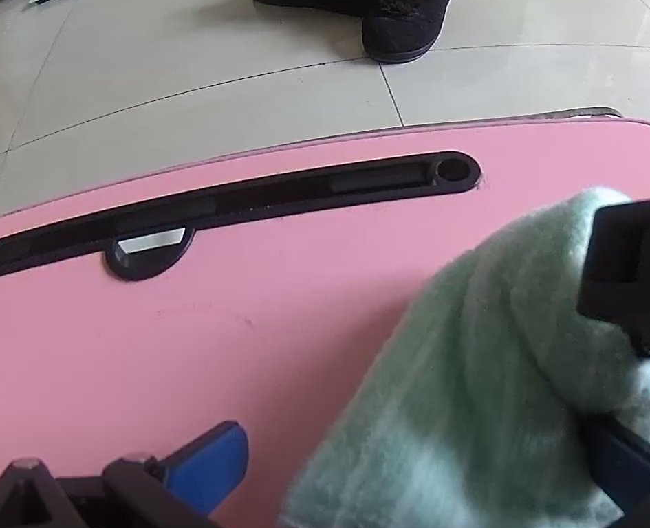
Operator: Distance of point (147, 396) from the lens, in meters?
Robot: 0.176 meters
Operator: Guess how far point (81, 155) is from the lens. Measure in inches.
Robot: 26.0 inches
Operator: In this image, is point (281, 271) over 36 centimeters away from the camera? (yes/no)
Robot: no
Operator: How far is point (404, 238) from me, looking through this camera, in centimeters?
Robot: 19.9 centimeters
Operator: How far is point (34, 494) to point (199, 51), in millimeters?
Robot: 794 millimeters
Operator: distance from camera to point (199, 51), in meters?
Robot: 0.761 meters
